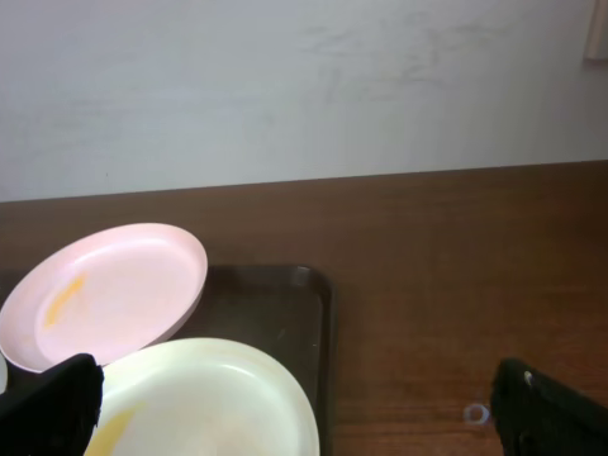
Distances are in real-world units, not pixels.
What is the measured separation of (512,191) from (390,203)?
0.515ft

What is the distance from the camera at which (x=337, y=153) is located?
0.606 meters

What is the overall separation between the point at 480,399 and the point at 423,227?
23.2cm

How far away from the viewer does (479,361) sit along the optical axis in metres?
0.302

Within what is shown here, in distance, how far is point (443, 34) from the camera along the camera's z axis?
52.3 centimetres

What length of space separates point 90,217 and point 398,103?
0.463 m

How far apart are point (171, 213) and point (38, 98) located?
0.855ft

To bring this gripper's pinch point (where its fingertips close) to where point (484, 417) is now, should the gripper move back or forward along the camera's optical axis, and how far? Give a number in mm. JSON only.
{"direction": "forward", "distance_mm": 169}

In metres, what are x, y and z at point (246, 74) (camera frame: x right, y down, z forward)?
(-0.078, -0.209, 0.554)

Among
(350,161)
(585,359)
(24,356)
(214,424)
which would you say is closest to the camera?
(214,424)

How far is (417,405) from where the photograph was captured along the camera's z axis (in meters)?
0.275

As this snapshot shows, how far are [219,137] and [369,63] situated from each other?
0.763ft

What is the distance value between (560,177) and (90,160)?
678 millimetres

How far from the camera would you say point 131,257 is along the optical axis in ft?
1.415

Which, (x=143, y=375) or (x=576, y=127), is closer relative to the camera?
(x=143, y=375)

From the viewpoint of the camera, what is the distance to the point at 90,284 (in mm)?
405

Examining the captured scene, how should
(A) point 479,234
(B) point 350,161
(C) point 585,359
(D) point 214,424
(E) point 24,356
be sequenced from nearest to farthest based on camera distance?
(D) point 214,424 < (C) point 585,359 < (E) point 24,356 < (A) point 479,234 < (B) point 350,161

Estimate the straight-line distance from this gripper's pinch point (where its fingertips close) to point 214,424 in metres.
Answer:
0.204

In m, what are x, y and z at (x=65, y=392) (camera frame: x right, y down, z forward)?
(-0.048, 0.033, 0.081)

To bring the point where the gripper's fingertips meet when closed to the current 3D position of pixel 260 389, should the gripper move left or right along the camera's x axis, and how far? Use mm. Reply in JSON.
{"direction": "left", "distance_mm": 27}

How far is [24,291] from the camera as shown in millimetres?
379

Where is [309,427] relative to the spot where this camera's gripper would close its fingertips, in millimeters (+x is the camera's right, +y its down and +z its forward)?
(6, 82, 145)

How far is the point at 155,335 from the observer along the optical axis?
33.4cm

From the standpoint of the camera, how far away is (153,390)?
291 millimetres

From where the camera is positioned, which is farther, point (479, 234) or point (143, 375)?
point (479, 234)

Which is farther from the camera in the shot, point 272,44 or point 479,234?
point 272,44

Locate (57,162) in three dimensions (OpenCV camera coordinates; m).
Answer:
(-0.384, -0.102, 0.627)
